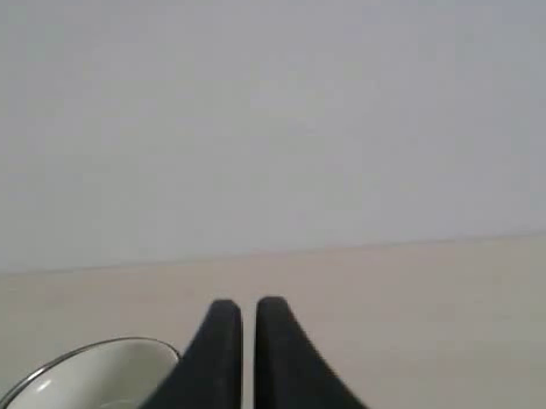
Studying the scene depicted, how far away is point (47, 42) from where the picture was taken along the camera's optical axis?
26.65 inches

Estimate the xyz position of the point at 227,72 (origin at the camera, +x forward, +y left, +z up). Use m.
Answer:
(0.649, 0.052, 0.151)

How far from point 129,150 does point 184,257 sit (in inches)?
6.38

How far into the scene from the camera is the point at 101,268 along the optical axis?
0.809m

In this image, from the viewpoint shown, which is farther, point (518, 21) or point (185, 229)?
point (185, 229)

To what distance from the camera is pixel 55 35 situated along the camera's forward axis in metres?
0.671

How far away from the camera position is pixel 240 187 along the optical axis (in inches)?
27.93

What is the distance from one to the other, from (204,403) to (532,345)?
47.0 cm

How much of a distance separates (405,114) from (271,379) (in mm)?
575

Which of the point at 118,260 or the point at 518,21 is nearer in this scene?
the point at 518,21

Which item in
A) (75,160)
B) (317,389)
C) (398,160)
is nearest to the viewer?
(317,389)

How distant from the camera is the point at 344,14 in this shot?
59.8cm

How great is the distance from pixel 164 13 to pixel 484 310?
0.453m

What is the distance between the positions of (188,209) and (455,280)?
0.334 meters

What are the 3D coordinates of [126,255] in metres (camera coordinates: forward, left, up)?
(0.789, 0.203, -0.070)

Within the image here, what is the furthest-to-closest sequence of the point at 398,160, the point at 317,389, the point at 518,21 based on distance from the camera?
the point at 398,160 → the point at 518,21 → the point at 317,389

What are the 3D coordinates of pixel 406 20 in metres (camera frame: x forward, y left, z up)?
(0.589, -0.136, 0.188)

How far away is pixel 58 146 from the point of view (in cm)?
73.7

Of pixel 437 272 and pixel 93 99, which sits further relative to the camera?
pixel 93 99

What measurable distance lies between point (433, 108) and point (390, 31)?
94 millimetres

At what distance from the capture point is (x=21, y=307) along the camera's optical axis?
2.437 feet

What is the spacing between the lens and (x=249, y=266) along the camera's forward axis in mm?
727

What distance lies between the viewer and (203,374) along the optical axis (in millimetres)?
86
